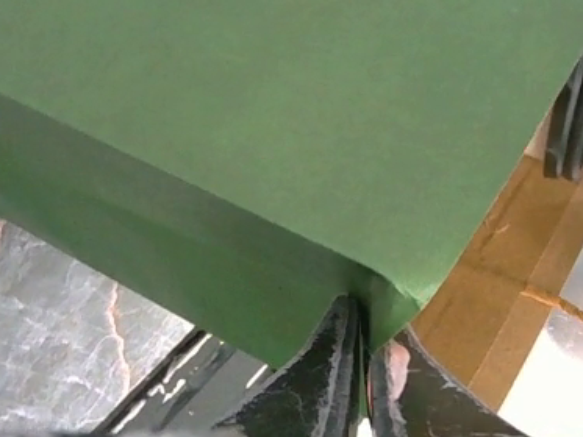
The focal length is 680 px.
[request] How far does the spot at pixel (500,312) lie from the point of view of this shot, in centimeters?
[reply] ~21.5 centimetres
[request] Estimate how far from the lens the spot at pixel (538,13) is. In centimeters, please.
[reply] ~12.5 centimetres
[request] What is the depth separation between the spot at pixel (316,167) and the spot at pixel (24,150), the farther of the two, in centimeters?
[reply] ~3.9 centimetres
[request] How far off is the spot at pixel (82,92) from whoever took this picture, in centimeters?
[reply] ~13.4 centimetres
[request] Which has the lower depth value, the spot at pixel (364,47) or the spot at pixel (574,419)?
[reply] the spot at pixel (364,47)
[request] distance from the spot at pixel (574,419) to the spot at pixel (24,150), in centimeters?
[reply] ~50.4 centimetres
